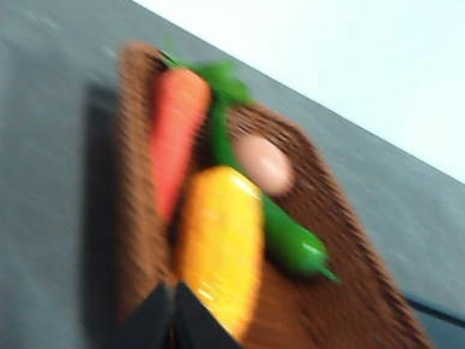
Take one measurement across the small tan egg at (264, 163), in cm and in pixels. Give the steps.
Physical span ≈ 5.9 cm
Edge pixels: (239, 138), (289, 189)
Apparent span = sqrt((289 - 239)^2 + (189 - 138)^2) = 71 px
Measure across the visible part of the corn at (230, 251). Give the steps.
Physical span ≈ 4.7 cm
Edge pixels: (179, 245), (261, 256)
Apparent span = sqrt((261 - 179)^2 + (256 - 245)^2) = 83 px
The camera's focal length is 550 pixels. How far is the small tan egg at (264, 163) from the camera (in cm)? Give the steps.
Distance = focal length * physical span / apparent span = 550 * 5.9 / 71 = 45.7 cm
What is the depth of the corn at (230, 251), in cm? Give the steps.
Distance = focal length * physical span / apparent span = 550 * 4.7 / 83 = 31.1 cm
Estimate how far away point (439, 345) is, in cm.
46.6
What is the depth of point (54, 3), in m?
0.571
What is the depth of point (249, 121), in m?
0.482
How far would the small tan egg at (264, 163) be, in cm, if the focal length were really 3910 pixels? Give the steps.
Distance = focal length * physical span / apparent span = 3910 * 5.9 / 71 = 324.9 cm
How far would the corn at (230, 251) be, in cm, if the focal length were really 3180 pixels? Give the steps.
Distance = focal length * physical span / apparent span = 3180 * 4.7 / 83 = 180.1 cm
